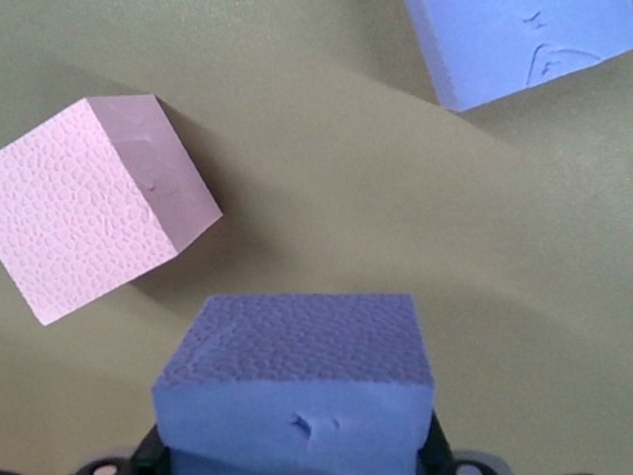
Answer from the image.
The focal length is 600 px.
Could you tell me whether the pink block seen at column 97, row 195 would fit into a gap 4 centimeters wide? no
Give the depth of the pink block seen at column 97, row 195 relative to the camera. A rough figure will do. 20 centimeters
